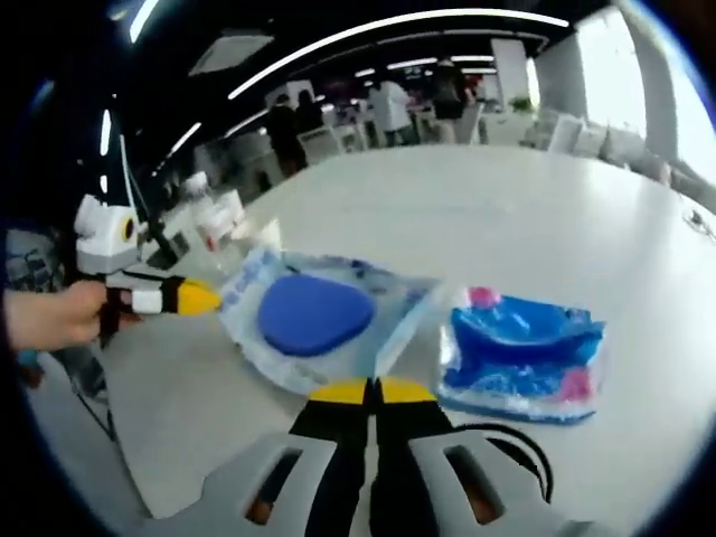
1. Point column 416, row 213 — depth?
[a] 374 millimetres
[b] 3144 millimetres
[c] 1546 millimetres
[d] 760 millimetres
a
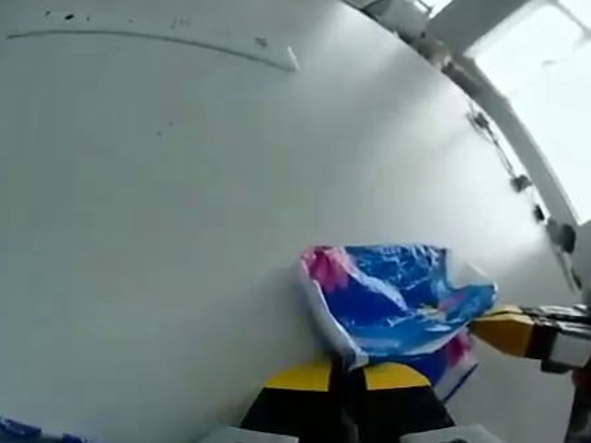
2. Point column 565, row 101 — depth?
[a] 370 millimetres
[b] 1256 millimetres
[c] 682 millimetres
b
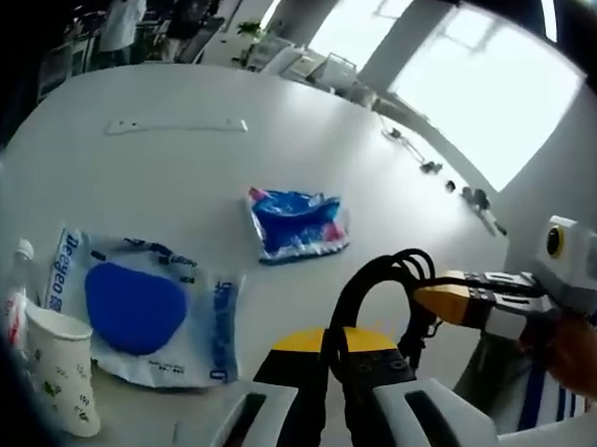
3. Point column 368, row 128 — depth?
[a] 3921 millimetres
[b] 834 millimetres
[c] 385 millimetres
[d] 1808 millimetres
b
